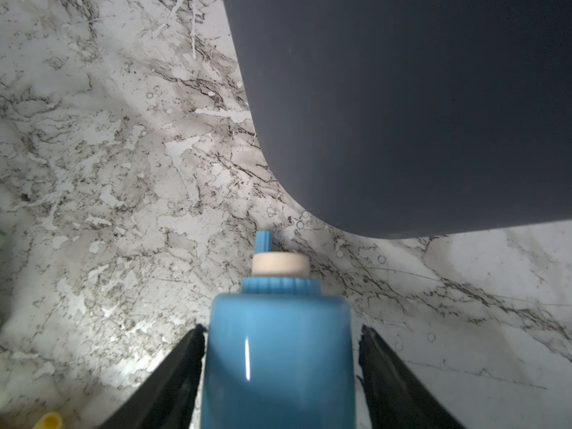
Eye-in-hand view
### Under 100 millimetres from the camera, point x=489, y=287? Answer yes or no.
No.

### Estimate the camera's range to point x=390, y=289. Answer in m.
0.164 metres.

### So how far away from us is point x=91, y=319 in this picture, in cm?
15.2 centimetres.

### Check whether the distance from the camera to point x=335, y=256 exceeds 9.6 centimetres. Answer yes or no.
Yes.

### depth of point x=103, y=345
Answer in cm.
15.0 centimetres.

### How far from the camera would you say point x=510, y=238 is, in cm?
17.4 centimetres.

